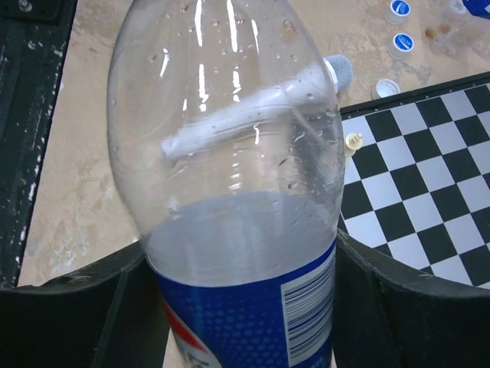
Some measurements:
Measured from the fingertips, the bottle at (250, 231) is 7.1 centimetres away.
